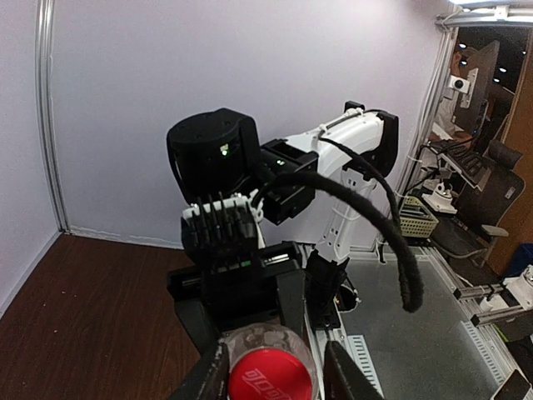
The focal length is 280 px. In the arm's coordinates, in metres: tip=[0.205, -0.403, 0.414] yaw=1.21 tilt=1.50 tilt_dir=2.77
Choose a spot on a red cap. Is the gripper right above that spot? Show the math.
Red cap: pixel (269, 374)
Going straight down, the gripper lands: below the picture
Gap right in the picture ≈ -0.004 m
Gap up in the picture ≈ -0.014 m (measured in the arm's xy plane; from this camera angle, the point appears above the landing spot)
Picture right, in the arm's axes = (cos(yaw), sin(yaw)) = (cos(1.21), sin(1.21)) = (0.353, 0.936)
Picture up, in the arm's axes = (-sin(yaw), cos(yaw)) = (-0.936, 0.353)
Move = gap right × picture right + gap up × picture up = -0.004 × (0.353, 0.936) + (-0.014) × (-0.936, 0.353) = (0.012, -0.009) m
New position = tip + move = (0.205, -0.403) + (0.012, -0.009) = (0.217, -0.412) m
Distance to move = √(0.012² + (-0.009)²) = 0.015 m
Lined up (within 0.02 m)? 0.015 < 0.02, so yes
